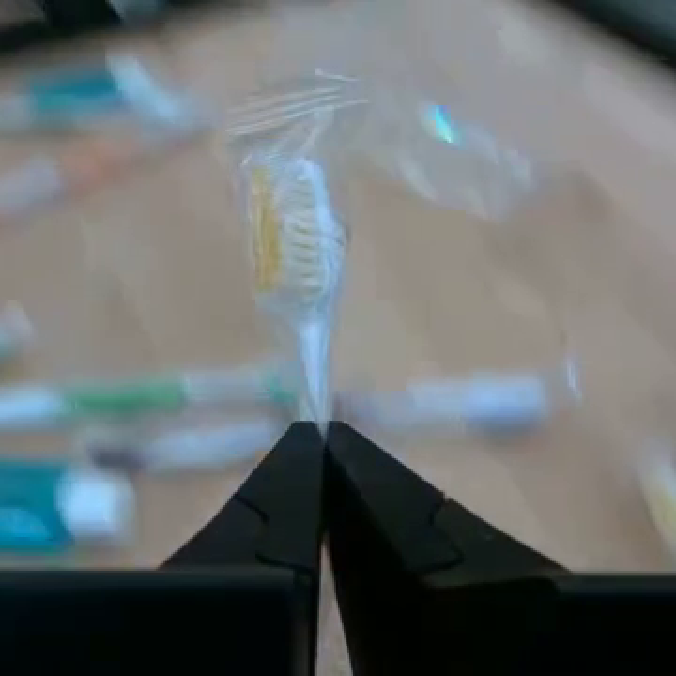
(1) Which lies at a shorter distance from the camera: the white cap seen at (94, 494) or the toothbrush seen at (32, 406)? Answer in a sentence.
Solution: The white cap seen at (94, 494) and the toothbrush seen at (32, 406) differ in depth, and the closer of them is the white cap.
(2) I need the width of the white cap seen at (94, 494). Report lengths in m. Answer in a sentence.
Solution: From the image, the width of the white cap seen at (94, 494) is estimated at 0.030 metres.
